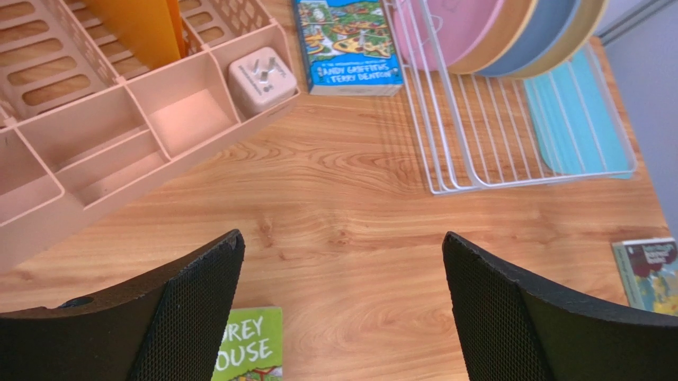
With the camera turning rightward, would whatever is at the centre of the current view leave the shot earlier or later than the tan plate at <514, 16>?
earlier

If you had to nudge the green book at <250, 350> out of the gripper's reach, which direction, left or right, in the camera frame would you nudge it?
left

